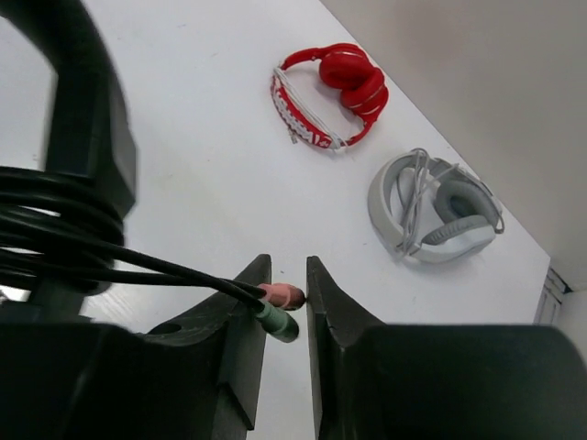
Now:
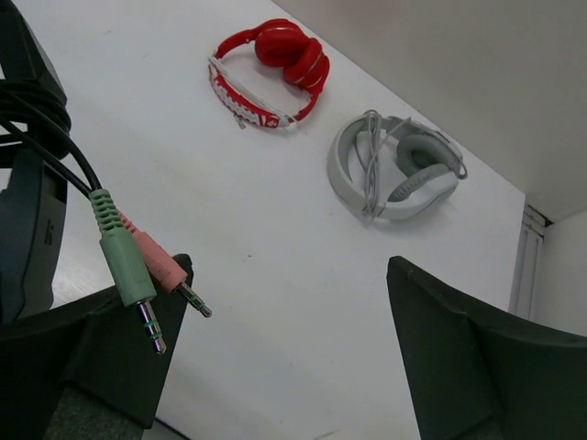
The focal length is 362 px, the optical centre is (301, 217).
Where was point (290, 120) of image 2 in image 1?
[342, 144]
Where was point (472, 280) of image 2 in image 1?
hidden
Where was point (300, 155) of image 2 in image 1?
[344, 179]
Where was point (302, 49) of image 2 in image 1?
[365, 77]
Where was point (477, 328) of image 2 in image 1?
on the gripper
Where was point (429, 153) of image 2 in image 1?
[470, 202]
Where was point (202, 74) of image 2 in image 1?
[264, 82]
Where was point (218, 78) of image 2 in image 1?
[281, 90]
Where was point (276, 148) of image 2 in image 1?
[323, 169]
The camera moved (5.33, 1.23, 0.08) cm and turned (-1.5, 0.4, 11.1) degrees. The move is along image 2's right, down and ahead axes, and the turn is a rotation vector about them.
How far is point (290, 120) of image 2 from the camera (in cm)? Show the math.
Match in image 1: (342, 144)
Lens distortion: small
Corrected for the turn = (342, 144) rotated by (1.5, -0.4, -11.1) degrees = (324, 128)
Disparity in x = 324 - 290 = 34 px
Pixels from centre = 324 - 301 = 23 px
Depth = (focal length * move right - pixels from centre * move ahead) / disparity = (362 * 5.33 - 23 * 0.08) / 34 = (1929.46 - 1.84) / 34 = 1927.62 / 34 = 56.7 cm
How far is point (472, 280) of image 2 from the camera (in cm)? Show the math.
Match in image 1: hidden, so can't triangulate
Depth ~ 61.1 cm
